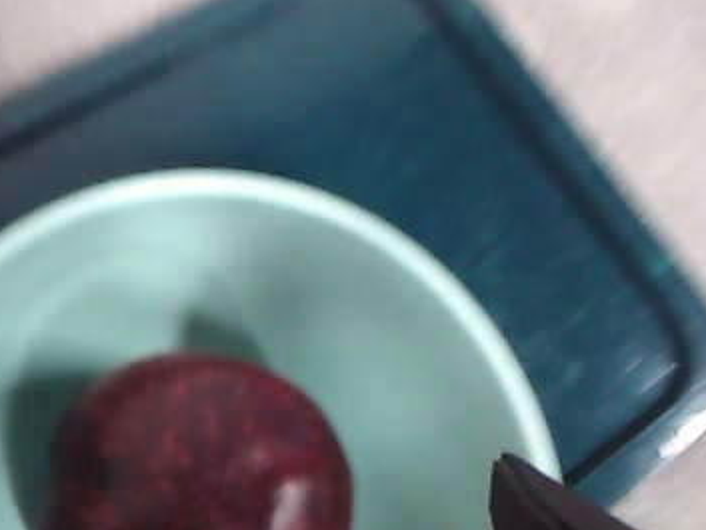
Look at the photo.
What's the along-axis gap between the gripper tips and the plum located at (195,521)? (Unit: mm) 20 mm.
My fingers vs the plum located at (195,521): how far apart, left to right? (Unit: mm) Left: 6 mm.
